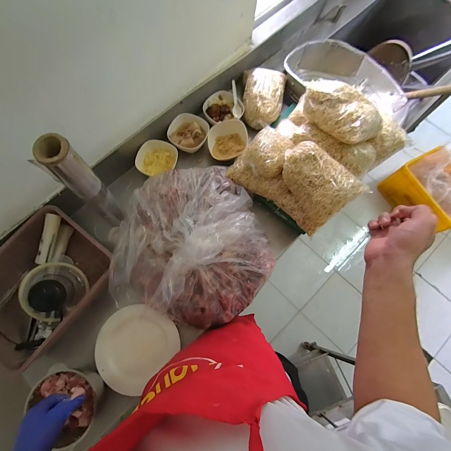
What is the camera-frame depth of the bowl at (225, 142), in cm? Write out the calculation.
Opposite edges: (227, 119), (227, 161)
Physical span across the view ≈ 14.9 cm
Span in pixels = 161 - 119 = 42 px
Focal length ≈ 220 px
Depth = focal length × physical span / span in pixels = 220 × 14.9 / 42 = 78.0 cm
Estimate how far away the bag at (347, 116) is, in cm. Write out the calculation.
Opposite edges: (305, 88), (378, 133)
Physical span across the view ≈ 23.3 cm
Span in pixels = √((378 - 305)² + (133 - 88)²) = 86 px
Depth = focal length × physical span / span in pixels = 220 × 23.3 / 86 = 59.6 cm
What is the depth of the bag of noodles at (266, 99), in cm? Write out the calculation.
Opposite edges: (258, 67), (258, 131)
Physical span across the view ≈ 23.4 cm
Span in pixels = 131 - 67 = 64 px
Depth = focal length × physical span / span in pixels = 220 × 23.4 / 64 = 80.4 cm
